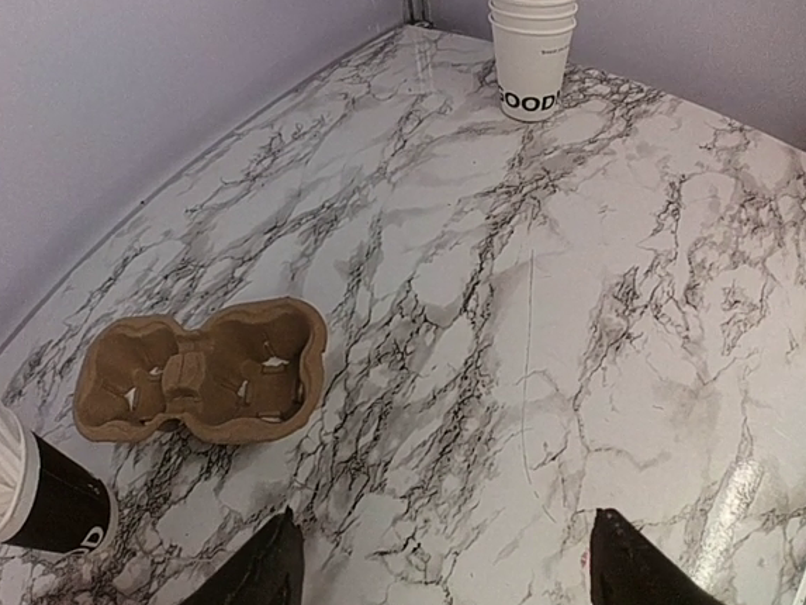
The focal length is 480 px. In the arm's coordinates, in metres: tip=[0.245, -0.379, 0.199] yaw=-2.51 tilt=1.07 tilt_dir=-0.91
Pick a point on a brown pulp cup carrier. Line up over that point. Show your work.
Brown pulp cup carrier: at (239, 380)
Where the gripper would land: (468, 576)
Offset right in the image: about -0.164 m
Offset up in the image: about 0.131 m
Image right, in the arm's axes = (cos(yaw), sin(yaw)) = (cos(-2.51), sin(-2.51)) = (-0.807, -0.590)
Image up, in the arm's axes = (-sin(yaw), cos(yaw)) = (0.590, -0.807)
Move = offset right * image right + offset up * image up = -0.164 * (-0.807, -0.590) + 0.131 * (0.590, -0.807) = (0.210, -0.009) m
New position = tip + move = (0.245, -0.379) + (0.210, -0.009) = (0.455, -0.388) m
Length of the move = sqrt(0.210^2 + (-0.009)^2) = 0.210 m
Already lined up (within 0.02 m)? 0.210 >= 0.02, so no
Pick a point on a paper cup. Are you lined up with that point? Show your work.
Paper cup: at (531, 58)
Where the gripper would land: (468, 576)
Offset right in the image: about 0.081 m
Offset up in the image: about 0.419 m
Image right, in the arm's axes = (cos(yaw), sin(yaw)) = (cos(-2.51), sin(-2.51)) = (-0.807, -0.590)
Image up, in the arm's axes = (-sin(yaw), cos(yaw)) = (0.590, -0.807)
Move = offset right * image right + offset up * image up = 0.081 * (-0.807, -0.590) + 0.419 * (0.590, -0.807) = (0.182, -0.386) m
New position = tip + move = (0.245, -0.379) + (0.182, -0.386) = (0.427, -0.765) m
Length of the move = sqrt(0.182^2 + (-0.386)^2) = 0.427 m
Lined up (within 0.02 m)? 0.427 >= 0.02, so no
